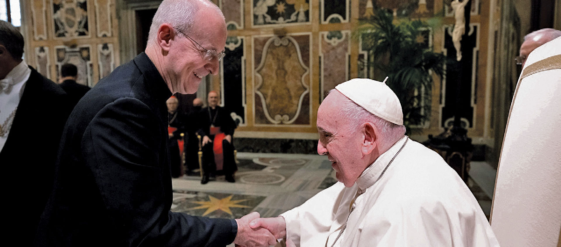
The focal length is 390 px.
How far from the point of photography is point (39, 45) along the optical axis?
1012 centimetres

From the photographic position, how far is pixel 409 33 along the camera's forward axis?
6.38 meters

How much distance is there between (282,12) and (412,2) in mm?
2655

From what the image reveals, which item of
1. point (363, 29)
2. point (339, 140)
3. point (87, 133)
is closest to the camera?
point (87, 133)

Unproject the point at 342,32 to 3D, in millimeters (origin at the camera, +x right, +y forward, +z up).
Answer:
(1291, 8117, 1872)

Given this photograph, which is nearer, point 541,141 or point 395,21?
point 541,141

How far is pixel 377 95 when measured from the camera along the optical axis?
62.7 inches

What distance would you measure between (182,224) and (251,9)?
7631 millimetres

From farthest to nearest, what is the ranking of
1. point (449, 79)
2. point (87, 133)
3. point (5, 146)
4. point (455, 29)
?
point (449, 79) → point (455, 29) → point (5, 146) → point (87, 133)

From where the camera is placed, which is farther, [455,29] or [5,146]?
[455,29]

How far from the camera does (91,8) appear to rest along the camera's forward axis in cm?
962

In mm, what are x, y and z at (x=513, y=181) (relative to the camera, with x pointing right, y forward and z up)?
(868, 1462, -216)

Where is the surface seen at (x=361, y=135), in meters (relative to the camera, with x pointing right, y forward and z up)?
(0.33, 1.58, -0.05)

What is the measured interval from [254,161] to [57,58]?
6.12m

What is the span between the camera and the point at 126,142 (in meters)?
1.31

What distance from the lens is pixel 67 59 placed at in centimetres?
998

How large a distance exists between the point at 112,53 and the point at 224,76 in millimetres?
3053

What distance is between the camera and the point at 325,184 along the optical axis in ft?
19.7

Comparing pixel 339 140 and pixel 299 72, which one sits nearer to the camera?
pixel 339 140

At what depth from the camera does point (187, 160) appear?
7.02m

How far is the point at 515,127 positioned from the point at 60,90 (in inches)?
97.0

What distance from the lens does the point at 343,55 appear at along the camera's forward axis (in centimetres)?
817

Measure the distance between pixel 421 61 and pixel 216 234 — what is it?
4.98m
